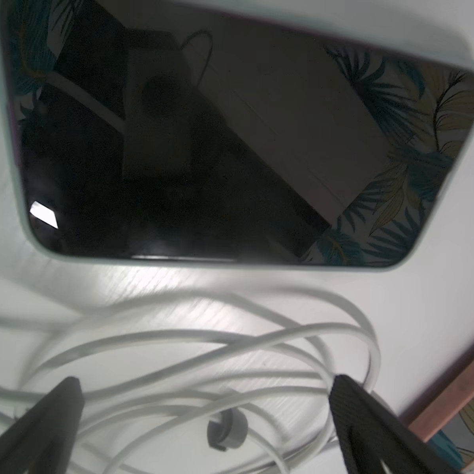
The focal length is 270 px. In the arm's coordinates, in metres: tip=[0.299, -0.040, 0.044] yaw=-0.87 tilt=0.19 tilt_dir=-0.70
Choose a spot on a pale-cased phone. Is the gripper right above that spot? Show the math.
Pale-cased phone: at (236, 135)
Spot straight below the gripper: (194, 330)
Error right in the picture ~ 0.015 m
Error up in the picture ~ 0.077 m
Picture right, in the arm's axes = (cos(yaw), sin(yaw)) = (cos(-0.87), sin(-0.87)) = (0.645, -0.764)
Picture up, in the arm's axes = (-sin(yaw), cos(yaw)) = (0.764, 0.645)
Move = error right * picture right + error up * picture up = 0.015 * (0.645, -0.764) + 0.077 * (0.764, 0.645) = (0.069, 0.038) m
New position = tip + move = (0.299, -0.040) + (0.069, 0.038) = (0.368, -0.002) m
Distance to move = sqrt(0.069**2 + 0.038**2) = 0.079 m
Lined up (within 0.02 m)? 0.079 >= 0.02, so no
